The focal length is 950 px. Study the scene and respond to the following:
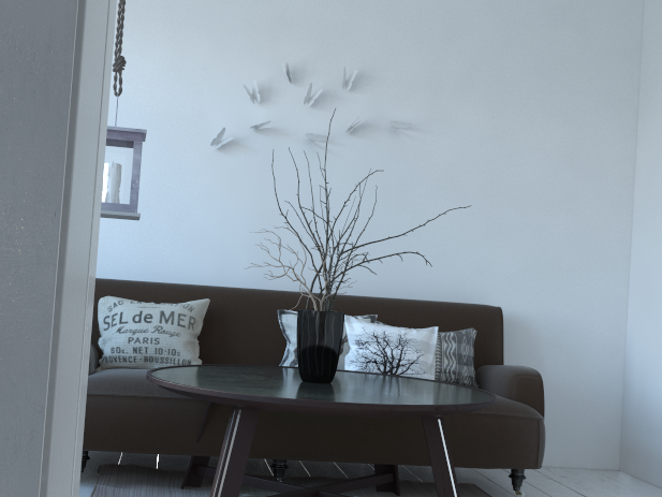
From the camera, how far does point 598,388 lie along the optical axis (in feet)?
16.8

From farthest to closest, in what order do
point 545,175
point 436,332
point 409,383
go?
point 545,175
point 436,332
point 409,383

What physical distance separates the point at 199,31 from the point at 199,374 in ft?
6.67

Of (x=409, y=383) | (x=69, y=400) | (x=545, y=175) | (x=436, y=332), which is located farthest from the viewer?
(x=545, y=175)

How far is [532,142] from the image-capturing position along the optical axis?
5.12 meters

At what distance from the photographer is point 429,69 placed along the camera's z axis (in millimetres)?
5042

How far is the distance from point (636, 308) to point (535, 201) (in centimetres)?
77

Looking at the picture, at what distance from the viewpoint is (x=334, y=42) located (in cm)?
496

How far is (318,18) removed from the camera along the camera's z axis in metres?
4.96

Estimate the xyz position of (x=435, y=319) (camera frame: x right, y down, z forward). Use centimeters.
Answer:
(52, 35, 474)

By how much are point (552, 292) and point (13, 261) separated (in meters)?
4.59

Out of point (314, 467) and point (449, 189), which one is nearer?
point (314, 467)

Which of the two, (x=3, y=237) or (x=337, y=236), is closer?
(x=3, y=237)

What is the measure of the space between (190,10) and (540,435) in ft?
8.83

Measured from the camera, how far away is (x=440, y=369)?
4.49 meters

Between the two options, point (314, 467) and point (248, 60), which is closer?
point (314, 467)

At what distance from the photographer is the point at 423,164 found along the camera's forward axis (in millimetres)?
5017

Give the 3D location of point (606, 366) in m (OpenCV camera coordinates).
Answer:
(1.48, 0.63, 5.14)

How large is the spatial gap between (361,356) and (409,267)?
803mm

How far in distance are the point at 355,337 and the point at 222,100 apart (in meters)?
1.43

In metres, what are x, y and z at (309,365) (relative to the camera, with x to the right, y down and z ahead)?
(-0.08, 0.43, 3.53)

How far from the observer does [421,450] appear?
13.0ft

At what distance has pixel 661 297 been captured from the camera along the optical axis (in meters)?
4.83
